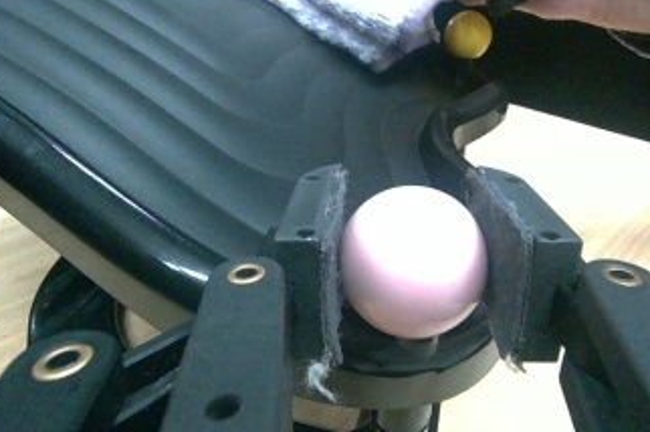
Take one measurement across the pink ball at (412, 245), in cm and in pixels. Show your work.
Physical span: about 3.3 cm
Endpoints: (412, 186), (412, 338)
Span in the image = 338 - 186 = 152 px
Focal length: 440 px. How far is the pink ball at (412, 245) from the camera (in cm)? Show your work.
Depth = focal length * physical span / span in the image = 440 * 3.3 / 152 = 9.6 cm
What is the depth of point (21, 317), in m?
0.241
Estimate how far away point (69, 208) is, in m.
0.115
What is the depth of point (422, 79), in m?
0.259
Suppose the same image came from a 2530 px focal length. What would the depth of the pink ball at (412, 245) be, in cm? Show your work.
Depth = focal length * physical span / span in the image = 2530 * 3.3 / 152 = 54.9 cm
